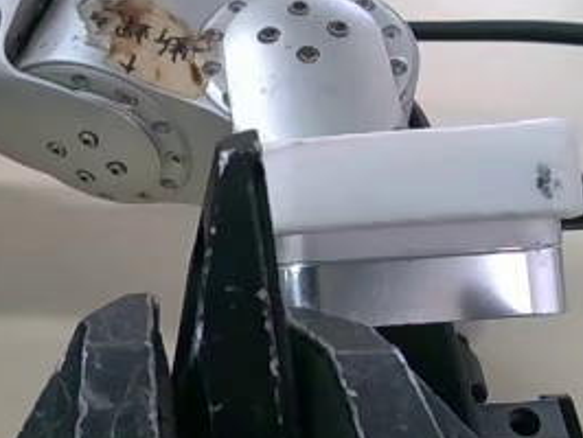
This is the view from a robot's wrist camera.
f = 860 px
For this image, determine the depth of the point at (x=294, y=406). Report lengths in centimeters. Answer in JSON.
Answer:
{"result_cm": 7.6}
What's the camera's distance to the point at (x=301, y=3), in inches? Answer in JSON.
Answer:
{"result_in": 8.4}
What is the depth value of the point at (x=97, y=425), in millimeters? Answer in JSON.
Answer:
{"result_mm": 65}
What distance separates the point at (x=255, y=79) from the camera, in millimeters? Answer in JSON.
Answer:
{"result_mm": 206}
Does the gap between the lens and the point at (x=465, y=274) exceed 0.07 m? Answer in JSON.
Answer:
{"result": true}
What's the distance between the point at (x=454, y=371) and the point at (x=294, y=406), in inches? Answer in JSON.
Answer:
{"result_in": 3.5}
